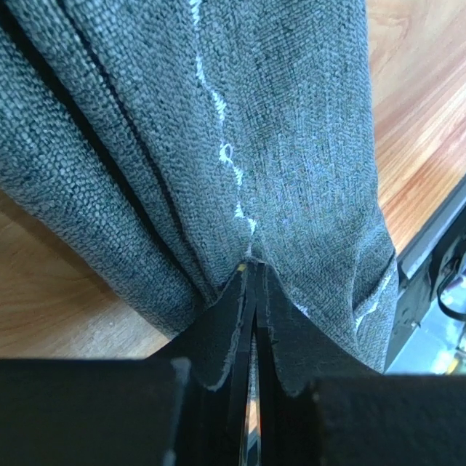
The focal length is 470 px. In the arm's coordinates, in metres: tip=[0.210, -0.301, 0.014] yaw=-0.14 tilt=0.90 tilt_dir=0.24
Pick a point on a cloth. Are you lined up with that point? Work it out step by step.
Cloth: at (138, 81)
Going straight down, the gripper lands at: (231, 264)
Gap right in the picture ≈ -0.036 m
Gap up in the picture ≈ 0.073 m
Picture right, in the arm's axes = (cos(yaw), sin(yaw)) = (cos(-0.14), sin(-0.14)) = (0.990, -0.140)
Picture up, in the arm's axes = (-sin(yaw), cos(yaw)) = (0.140, 0.990)
Move = gap right × picture right + gap up × picture up = -0.036 × (0.990, -0.140) + 0.073 × (0.140, 0.990) = (-0.025, 0.077) m
Goal = tip + move = (0.210, -0.301) + (-0.025, 0.077) = (0.185, -0.224) m
Distance to move = √((-0.025)² + 0.077²) = 0.081 m
Lined up (within 0.02 m)? 0.081 ≥ 0.02, so no
